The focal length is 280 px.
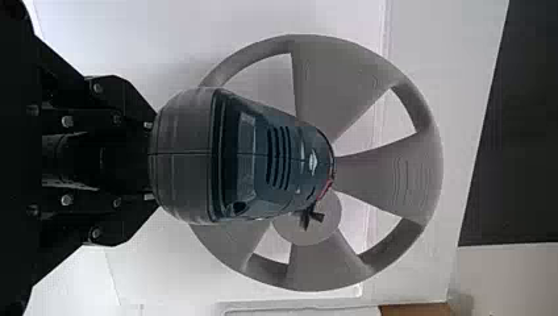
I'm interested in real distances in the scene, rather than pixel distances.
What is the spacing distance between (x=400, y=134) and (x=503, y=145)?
0.465 meters

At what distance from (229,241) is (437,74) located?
0.877 meters

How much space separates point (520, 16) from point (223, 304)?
147.3 centimetres

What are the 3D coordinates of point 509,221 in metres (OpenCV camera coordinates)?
(0.982, 0.262, 1.192)

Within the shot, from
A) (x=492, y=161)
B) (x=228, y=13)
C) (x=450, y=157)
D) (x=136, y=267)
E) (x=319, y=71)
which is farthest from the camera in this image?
(x=492, y=161)

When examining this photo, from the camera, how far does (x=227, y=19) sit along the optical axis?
1.077ft

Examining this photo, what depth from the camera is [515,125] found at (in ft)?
3.443

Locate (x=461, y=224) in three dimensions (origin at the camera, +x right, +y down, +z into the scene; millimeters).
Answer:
(698, 246, 1074)

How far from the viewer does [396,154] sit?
0.281 meters

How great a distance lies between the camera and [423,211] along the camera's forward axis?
0.965 ft

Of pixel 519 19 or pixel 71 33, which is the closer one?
pixel 71 33

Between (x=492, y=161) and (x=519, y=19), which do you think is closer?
(x=519, y=19)

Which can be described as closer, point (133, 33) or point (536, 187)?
point (133, 33)

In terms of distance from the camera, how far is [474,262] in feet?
4.087

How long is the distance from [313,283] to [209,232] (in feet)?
0.451

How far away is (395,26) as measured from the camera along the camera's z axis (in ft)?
2.796

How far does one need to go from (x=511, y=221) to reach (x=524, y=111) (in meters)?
0.476

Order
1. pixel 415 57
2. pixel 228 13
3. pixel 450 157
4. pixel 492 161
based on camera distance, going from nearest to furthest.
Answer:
pixel 228 13 → pixel 415 57 → pixel 450 157 → pixel 492 161

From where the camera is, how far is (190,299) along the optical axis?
45.9 cm

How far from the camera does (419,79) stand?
0.899 meters

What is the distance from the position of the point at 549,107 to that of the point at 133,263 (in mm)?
1401

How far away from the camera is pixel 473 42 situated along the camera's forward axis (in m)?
0.869

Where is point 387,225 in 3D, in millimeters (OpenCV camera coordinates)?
(408, 246, 1057)
